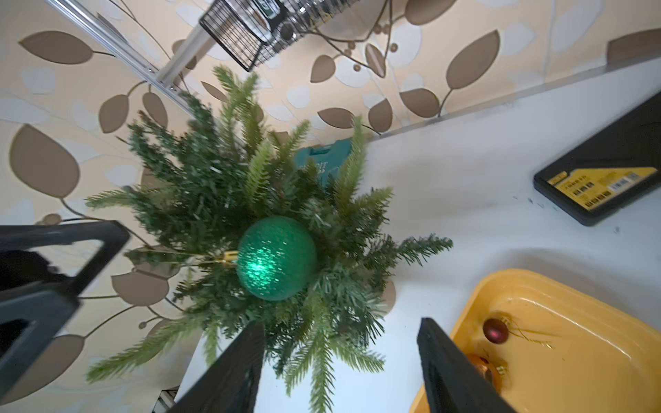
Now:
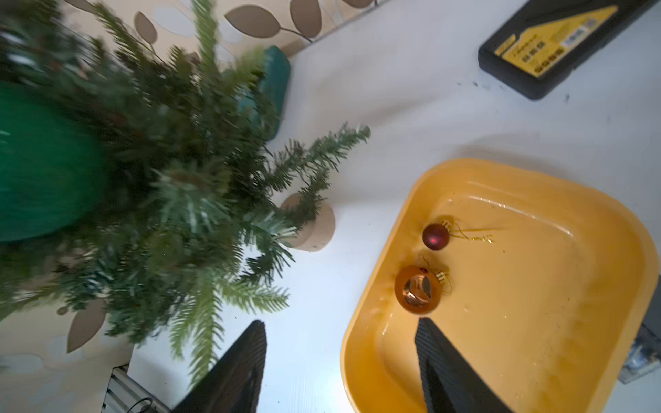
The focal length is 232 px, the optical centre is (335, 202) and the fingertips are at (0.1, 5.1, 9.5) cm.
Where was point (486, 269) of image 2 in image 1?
[546, 373]
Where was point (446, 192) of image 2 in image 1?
[504, 292]
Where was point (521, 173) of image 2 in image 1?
[577, 294]
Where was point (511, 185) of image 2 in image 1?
[567, 300]
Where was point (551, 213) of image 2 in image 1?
[607, 332]
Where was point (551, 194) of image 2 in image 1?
[606, 316]
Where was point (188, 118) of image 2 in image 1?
[344, 228]
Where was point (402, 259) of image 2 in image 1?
[464, 346]
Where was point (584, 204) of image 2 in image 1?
[640, 334]
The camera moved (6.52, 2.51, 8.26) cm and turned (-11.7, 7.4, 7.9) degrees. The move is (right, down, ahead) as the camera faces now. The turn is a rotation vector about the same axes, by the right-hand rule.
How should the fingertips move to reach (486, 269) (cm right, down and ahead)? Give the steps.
Same point in image 1: (546, 373)
Lens distortion: small
With the camera's turn undone = (546, 373) rotated by (11.7, -7.4, -7.9) degrees = (494, 275)
Shift in x = 494 - 486 = 8 px, too small to triangulate
Depth ≈ 23.8 cm
Right of the camera ≈ 15.5 cm
Down from the camera ≈ 6.4 cm
Offset = (right, down, depth) - fingertips = (15.5, 6.4, 23.8) - (0.1, 5.1, 9.5) = (15.4, 1.3, 14.3) cm
Between the fingers? no
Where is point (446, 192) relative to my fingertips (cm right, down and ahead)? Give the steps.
Same point in image 1: (504, 292)
Lens distortion: small, but non-square pixels can throw off triangulation
Depth ≈ 26.6 cm
Right of the camera = (x - centre x) · depth / focal length = (446 - 335) · 26.6 / 232 = 12.7 cm
Down from the camera = (y - centre y) · depth / focal length = (192 - 202) · 26.6 / 232 = -1.1 cm
Offset = (right, down, depth) - fingertips = (12.7, -1.1, 26.6) - (0.1, 5.1, 9.5) = (12.6, -6.2, 17.1) cm
Between the fingers? no
